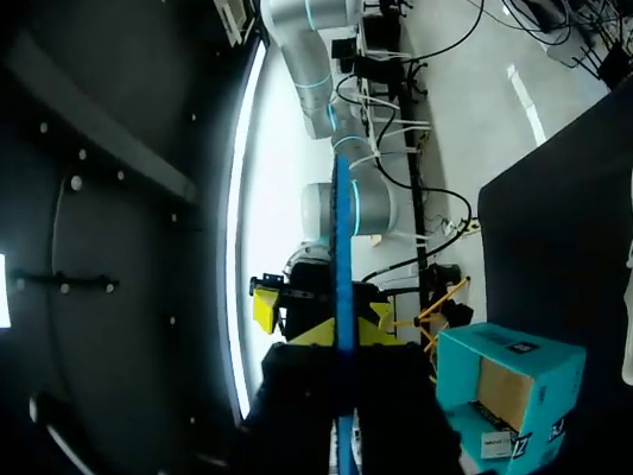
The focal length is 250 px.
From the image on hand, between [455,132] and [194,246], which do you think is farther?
[194,246]

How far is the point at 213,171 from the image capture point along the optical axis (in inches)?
125.89

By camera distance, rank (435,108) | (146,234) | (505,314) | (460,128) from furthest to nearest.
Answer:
(146,234) > (435,108) > (460,128) > (505,314)

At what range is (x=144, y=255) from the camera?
97.91 inches

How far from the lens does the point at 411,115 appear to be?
10.271 ft

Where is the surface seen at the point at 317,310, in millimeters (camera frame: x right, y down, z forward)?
(0, 77, 256)

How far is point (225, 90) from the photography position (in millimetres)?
3309

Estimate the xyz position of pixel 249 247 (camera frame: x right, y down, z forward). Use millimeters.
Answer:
(-865, 132, 3171)

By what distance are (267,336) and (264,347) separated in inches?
6.40

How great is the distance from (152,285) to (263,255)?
4.990 ft

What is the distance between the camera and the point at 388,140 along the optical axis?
3288mm

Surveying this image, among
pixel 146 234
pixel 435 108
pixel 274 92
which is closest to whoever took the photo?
pixel 435 108

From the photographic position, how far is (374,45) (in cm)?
328.2

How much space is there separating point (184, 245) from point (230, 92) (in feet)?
7.92

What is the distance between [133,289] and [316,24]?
3005mm

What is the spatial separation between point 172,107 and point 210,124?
68.2 centimetres

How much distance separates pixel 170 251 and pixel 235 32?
11.231ft

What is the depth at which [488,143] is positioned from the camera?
58.19 inches

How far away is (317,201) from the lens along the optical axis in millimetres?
417

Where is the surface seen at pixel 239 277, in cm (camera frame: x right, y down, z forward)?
(-101.0, 51.6, 312.6)

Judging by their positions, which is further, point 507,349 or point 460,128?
point 460,128

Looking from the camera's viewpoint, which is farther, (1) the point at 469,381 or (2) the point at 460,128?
(2) the point at 460,128

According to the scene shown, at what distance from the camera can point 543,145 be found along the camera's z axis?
32.3cm
